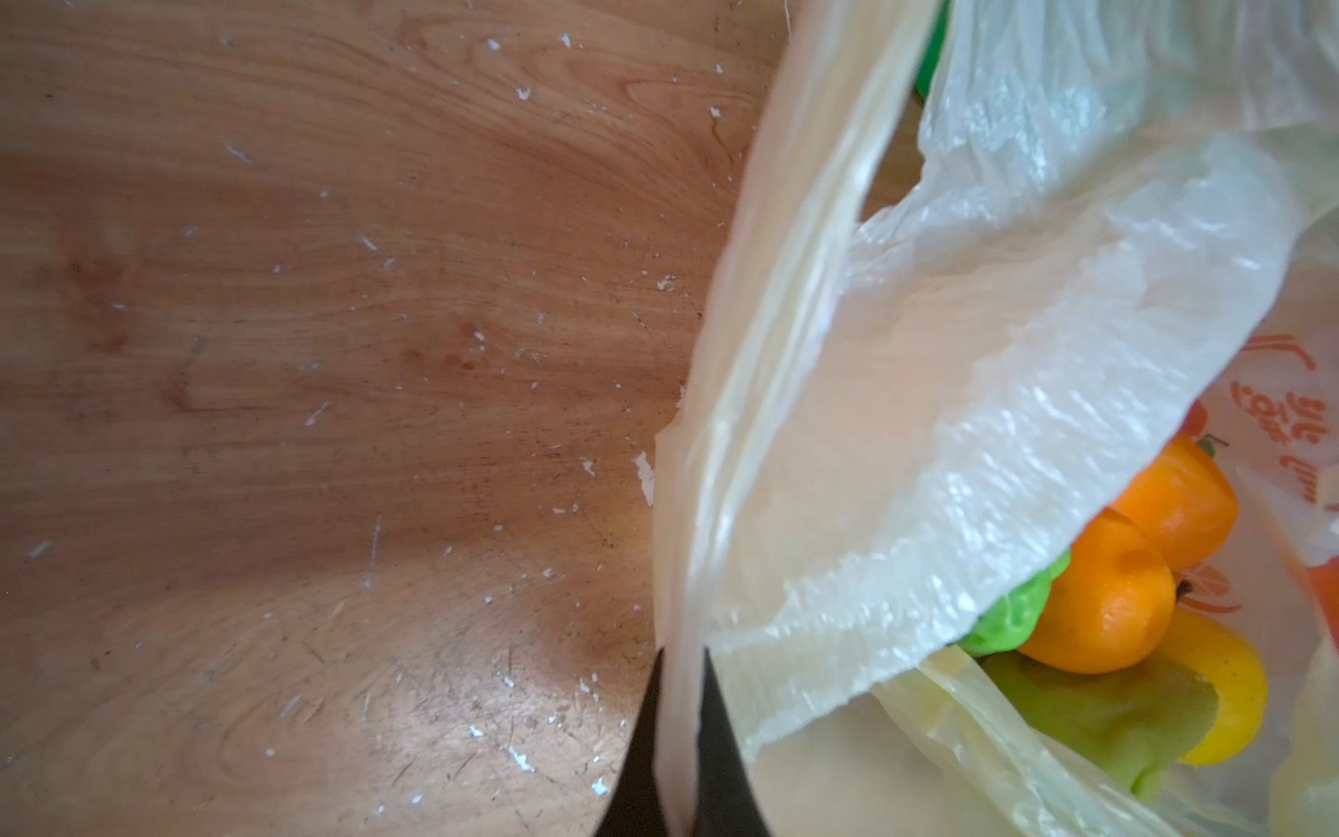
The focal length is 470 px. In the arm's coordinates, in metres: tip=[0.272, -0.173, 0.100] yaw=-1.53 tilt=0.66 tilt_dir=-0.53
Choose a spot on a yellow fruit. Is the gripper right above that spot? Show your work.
Yellow fruit: pixel (1231, 689)
Spot straight below the gripper: (584, 568)
Error right in the picture ≈ 0.251 m
Error up in the picture ≈ -0.054 m
Picture right, in the arm's axes = (cos(yaw), sin(yaw)) = (cos(-1.53), sin(-1.53)) = (0.041, -0.999)
Picture up, in the arm's axes = (-sin(yaw), cos(yaw)) = (0.999, 0.041)
Move = error right × picture right + error up × picture up = 0.251 × (0.041, -0.999) + (-0.054) × (0.999, 0.041) = (-0.044, -0.253) m
Goal = tip + move = (0.272, -0.173) + (-0.044, -0.253) = (0.228, -0.426) m
Distance to move = √((-0.044)² + (-0.253)²) = 0.257 m
Lined up (within 0.02 m)? 0.257 ≥ 0.02, so no
